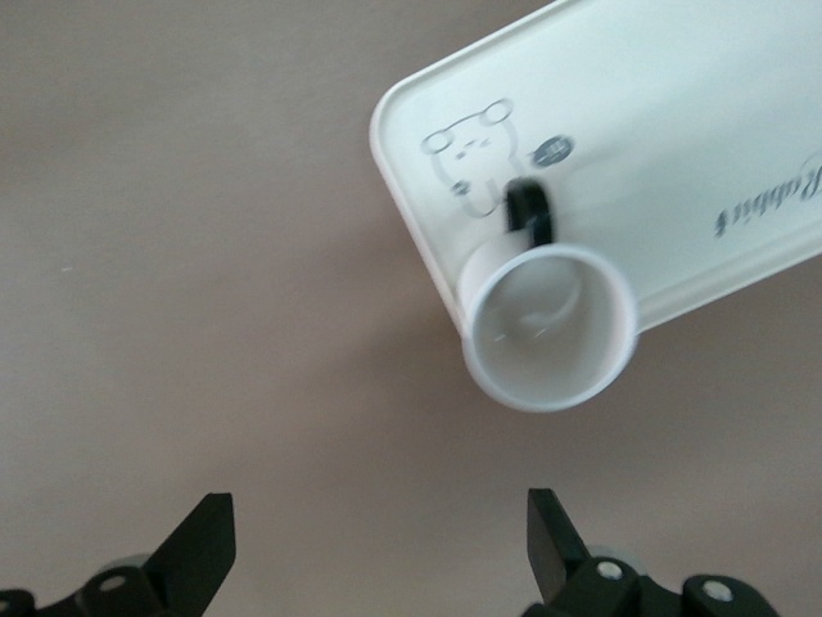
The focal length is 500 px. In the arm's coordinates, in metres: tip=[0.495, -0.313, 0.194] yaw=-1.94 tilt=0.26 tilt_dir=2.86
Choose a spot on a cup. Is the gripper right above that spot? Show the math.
Cup: pixel (549, 307)
Going straight down, the gripper lands at: (392, 306)
Gap right in the image ≈ 0.112 m
Gap up in the image ≈ -0.004 m
Image right, in the arm's axes = (cos(yaw), sin(yaw)) = (cos(-1.94), sin(-1.94)) = (-0.361, -0.933)
Image up, in the arm's axes = (-sin(yaw), cos(yaw)) = (0.933, -0.361)
Move = gap right · image right + gap up · image up = 0.112 · (-0.361, -0.933) + (-0.004) · (0.933, -0.361) = (-0.044, -0.103) m
Target = tip + move = (0.495, -0.313) + (-0.044, -0.103) = (0.451, -0.416) m
Length of the move = √((-0.044)² + (-0.103)²) = 0.112 m
Lined up (within 0.02 m)? 0.112 ≥ 0.02, so no
